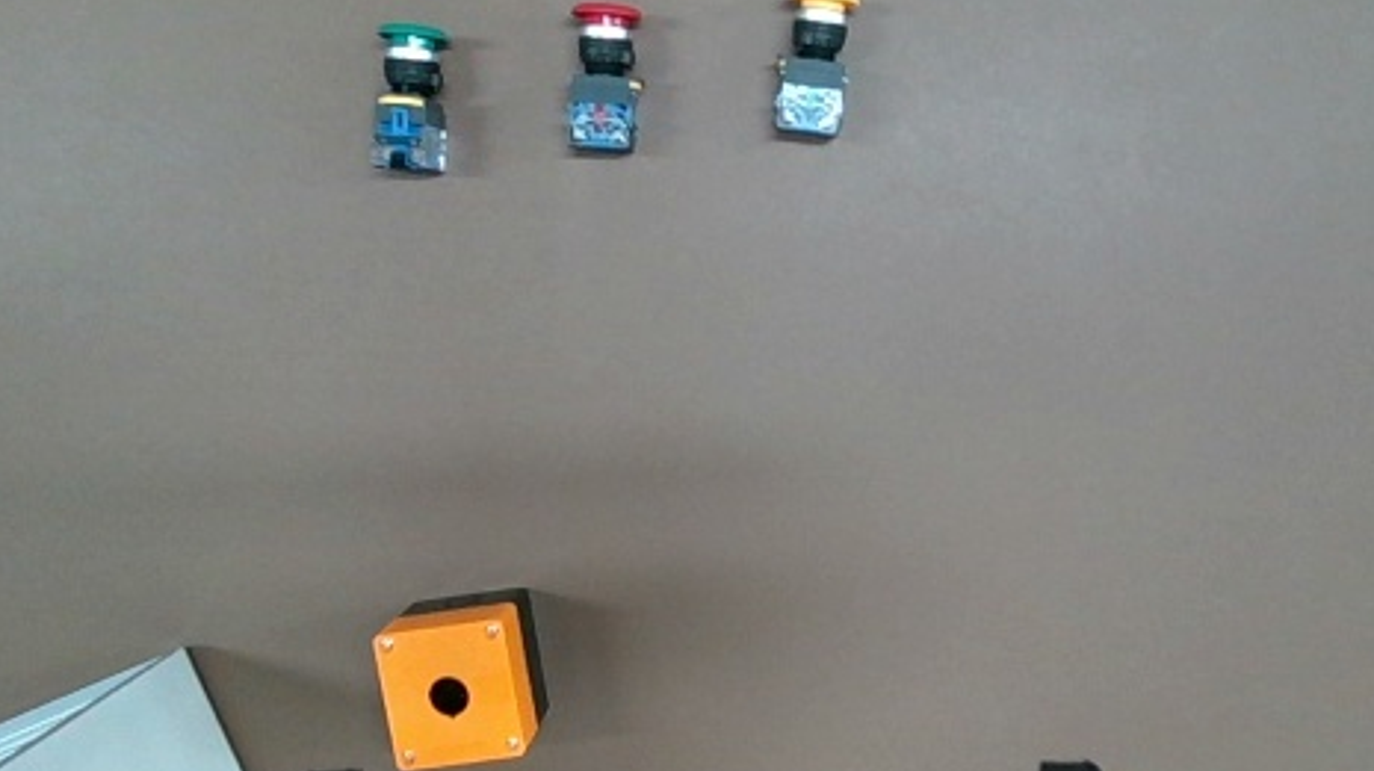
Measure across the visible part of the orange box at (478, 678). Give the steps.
True span ≈ 8.3 cm
Edge pixels: (383, 693), (538, 669)
Apparent span = √((538 − 383)² + (693 − 669)²) = 157 px
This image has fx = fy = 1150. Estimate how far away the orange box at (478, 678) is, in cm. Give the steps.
Distance = focal length × true span / apparent span = 1150 × 8.3 / 157 = 60.8 cm
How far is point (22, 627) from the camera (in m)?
0.68
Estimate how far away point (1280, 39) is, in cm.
63.6
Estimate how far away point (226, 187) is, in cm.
65.6
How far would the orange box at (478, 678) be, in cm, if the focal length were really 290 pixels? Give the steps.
Distance = focal length × true span / apparent span = 290 × 8.3 / 157 = 15.3 cm
